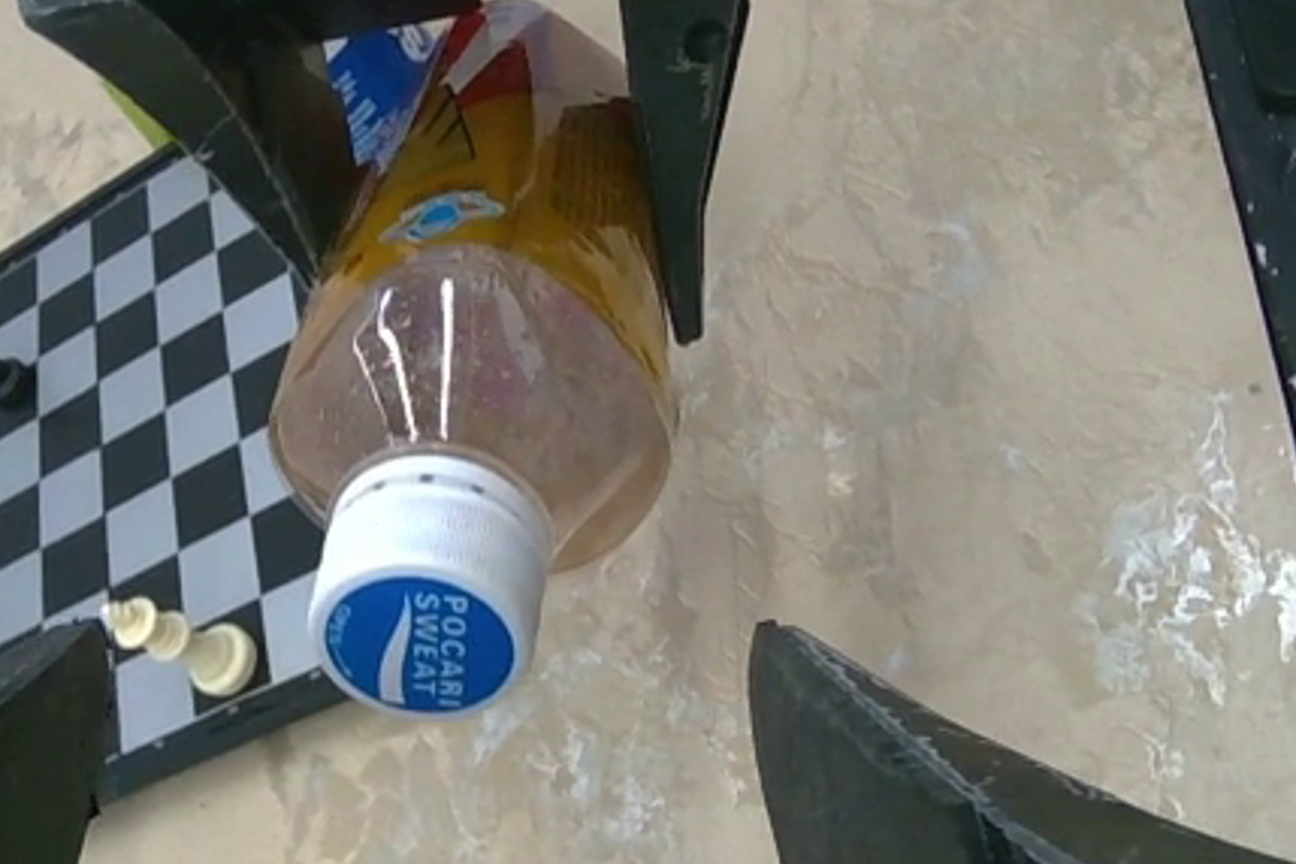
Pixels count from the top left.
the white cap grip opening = 28 mm
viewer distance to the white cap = 147 mm
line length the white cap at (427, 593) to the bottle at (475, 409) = 31 mm
